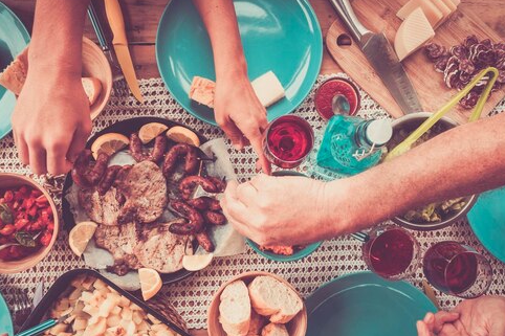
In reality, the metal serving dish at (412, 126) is 176 mm wide.
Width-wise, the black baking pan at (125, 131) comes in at 266 mm.
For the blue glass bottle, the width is 90 mm.
